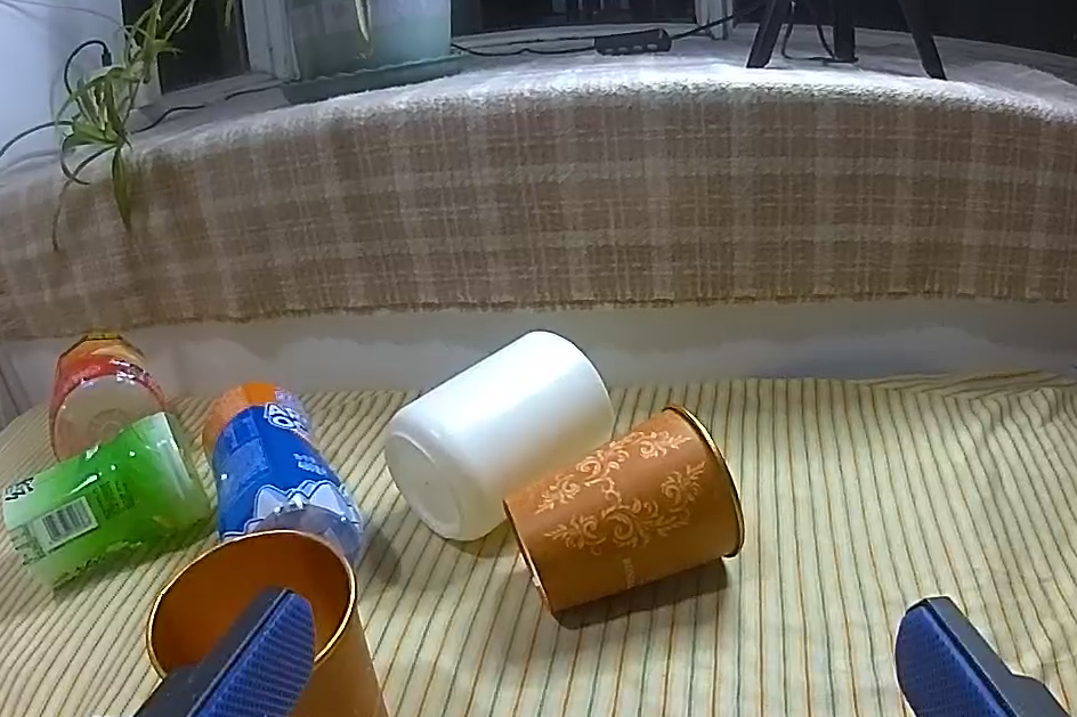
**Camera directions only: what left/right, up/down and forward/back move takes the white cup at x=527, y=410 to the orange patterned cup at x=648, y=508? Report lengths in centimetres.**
Right by 5 cm, down by 4 cm and back by 4 cm

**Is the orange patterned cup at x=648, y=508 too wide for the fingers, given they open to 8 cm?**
No

